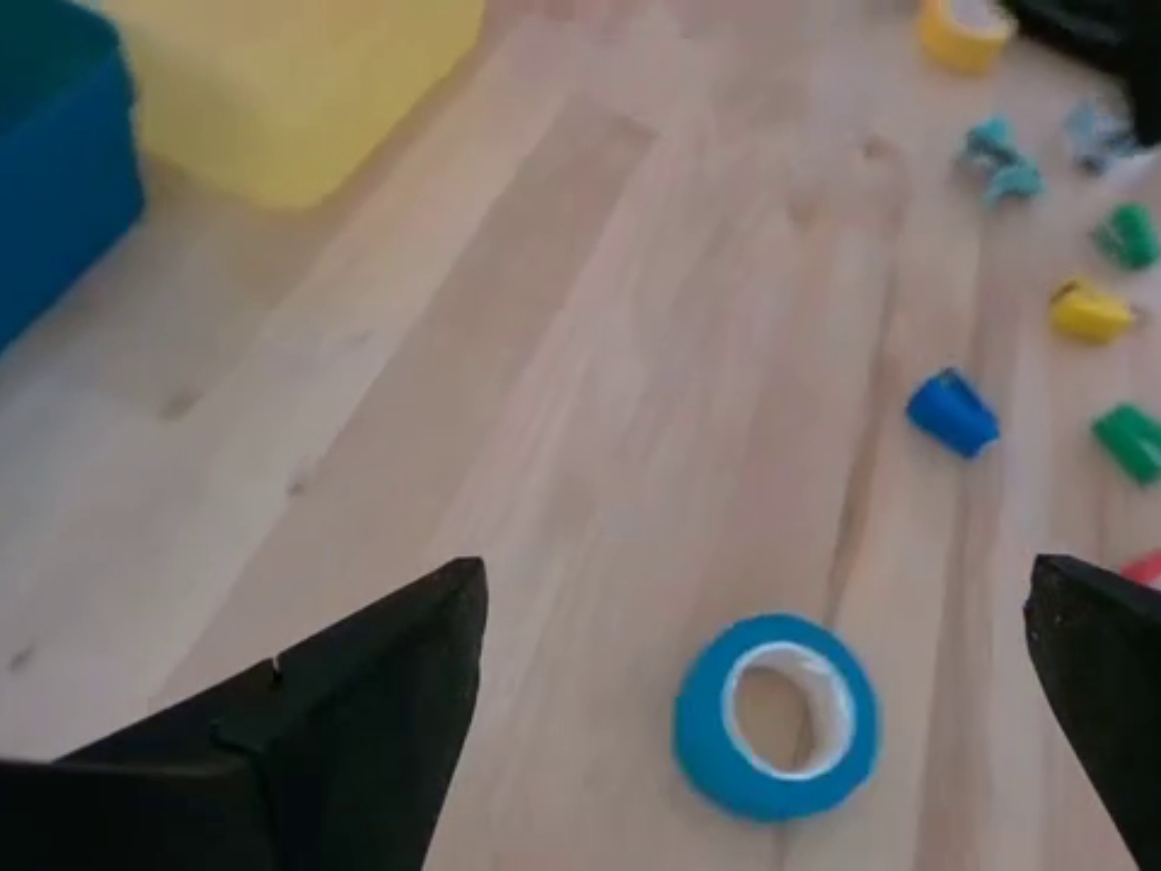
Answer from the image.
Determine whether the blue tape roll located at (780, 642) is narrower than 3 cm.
no
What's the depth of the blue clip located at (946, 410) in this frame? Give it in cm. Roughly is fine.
34 cm
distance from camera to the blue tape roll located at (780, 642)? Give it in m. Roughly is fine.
0.25 m
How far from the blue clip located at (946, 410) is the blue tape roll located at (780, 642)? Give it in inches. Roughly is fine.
6 in
